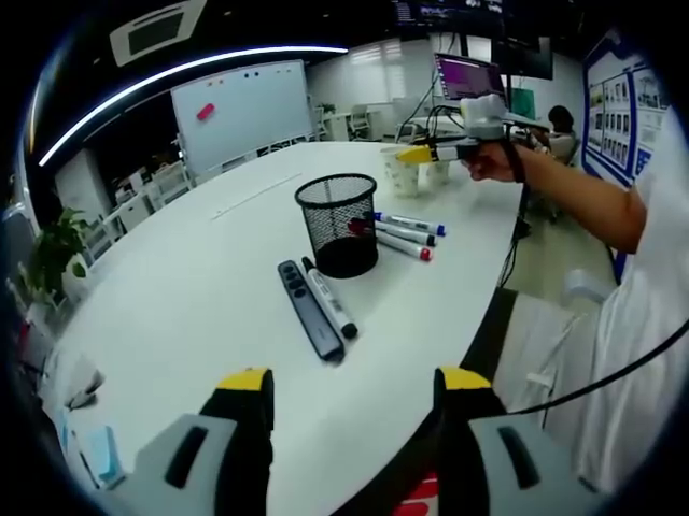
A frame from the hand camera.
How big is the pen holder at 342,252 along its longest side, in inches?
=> approx. 5.0 inches
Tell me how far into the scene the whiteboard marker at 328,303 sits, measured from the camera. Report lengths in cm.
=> approx. 22.1 centimeters
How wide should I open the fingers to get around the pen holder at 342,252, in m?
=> approx. 0.072 meters
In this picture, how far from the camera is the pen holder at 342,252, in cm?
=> approx. 24.5 centimeters
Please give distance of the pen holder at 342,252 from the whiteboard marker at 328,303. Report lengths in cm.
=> approx. 5.9 centimeters
